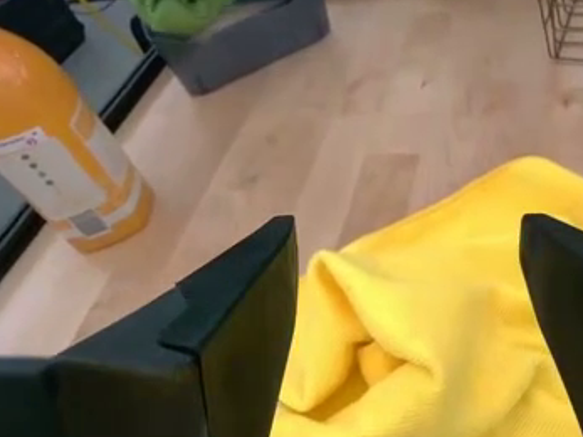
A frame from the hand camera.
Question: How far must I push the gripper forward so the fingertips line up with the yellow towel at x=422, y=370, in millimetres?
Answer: 104 mm ahead.

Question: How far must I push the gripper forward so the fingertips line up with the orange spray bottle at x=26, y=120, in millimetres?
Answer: 269 mm ahead.

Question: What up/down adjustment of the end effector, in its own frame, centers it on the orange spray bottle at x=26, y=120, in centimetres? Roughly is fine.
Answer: It's 5 cm down.

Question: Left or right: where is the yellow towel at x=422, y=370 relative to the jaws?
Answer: For the yellow towel at x=422, y=370, it's right.

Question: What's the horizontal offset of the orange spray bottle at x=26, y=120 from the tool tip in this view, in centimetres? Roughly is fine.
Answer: 25 cm left, approximately.

